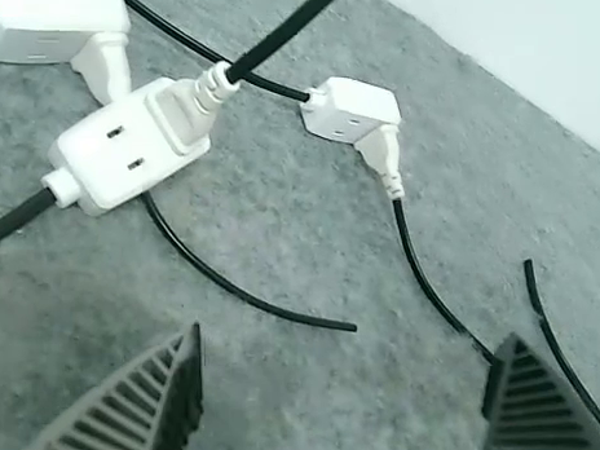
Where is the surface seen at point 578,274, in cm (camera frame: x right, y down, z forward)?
(21.0, 3.8, 45.5)

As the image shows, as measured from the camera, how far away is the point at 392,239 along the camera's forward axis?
1.027 ft

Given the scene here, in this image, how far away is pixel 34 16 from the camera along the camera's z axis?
0.190 metres

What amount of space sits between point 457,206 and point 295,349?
0.191 m

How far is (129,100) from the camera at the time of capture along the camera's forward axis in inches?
7.63

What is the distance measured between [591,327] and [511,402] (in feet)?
1.236

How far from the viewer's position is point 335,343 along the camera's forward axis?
0.810 ft

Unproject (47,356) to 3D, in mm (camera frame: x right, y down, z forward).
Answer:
(-74, 38, 166)

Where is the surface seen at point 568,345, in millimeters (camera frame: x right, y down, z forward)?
(173, 79, 389)

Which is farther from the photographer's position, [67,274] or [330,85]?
[330,85]

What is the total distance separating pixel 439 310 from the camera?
0.309m

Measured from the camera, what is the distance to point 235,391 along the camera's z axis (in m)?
0.203

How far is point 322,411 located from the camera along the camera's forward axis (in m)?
0.225

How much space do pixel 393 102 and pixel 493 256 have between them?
127 millimetres

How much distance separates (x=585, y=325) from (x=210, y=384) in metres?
0.320

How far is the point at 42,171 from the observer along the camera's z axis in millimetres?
193

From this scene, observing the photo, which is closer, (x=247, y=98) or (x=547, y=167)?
(x=247, y=98)

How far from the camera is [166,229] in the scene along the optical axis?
0.698 ft

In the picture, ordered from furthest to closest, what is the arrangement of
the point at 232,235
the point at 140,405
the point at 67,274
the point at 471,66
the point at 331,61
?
the point at 471,66 > the point at 331,61 > the point at 232,235 > the point at 67,274 > the point at 140,405

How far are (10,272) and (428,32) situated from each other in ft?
1.354

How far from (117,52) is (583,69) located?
0.482m

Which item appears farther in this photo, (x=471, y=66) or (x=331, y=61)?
(x=471, y=66)

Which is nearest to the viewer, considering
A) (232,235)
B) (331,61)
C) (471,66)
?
(232,235)
